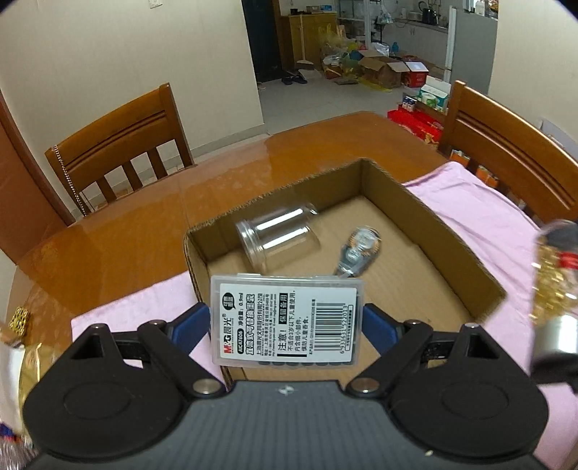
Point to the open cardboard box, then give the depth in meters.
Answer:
(452,250), 0.244 meters

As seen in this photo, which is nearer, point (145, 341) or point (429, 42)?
point (145, 341)

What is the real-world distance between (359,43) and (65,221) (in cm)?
403.4

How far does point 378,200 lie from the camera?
34.4 cm

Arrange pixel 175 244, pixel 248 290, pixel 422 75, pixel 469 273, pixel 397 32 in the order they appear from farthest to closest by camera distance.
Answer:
pixel 397 32, pixel 422 75, pixel 175 244, pixel 469 273, pixel 248 290

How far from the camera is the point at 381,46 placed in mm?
2626

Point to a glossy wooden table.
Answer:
(126, 235)

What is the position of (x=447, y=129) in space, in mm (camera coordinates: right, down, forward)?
(367, -259, 493)

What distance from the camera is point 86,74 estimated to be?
3.602 feet

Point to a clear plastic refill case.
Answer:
[287,320]

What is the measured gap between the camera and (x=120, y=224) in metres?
0.419

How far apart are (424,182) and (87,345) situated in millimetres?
465

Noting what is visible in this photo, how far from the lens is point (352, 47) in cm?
280.4

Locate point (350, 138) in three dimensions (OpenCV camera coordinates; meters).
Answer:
(0.132, -0.211, 0.506)

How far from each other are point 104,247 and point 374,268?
0.422 m

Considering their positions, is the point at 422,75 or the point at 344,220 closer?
the point at 344,220

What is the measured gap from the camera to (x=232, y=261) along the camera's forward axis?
12.83 inches

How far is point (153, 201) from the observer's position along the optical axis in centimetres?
44.5

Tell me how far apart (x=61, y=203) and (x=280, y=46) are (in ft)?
10.667

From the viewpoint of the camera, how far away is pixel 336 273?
0.943ft
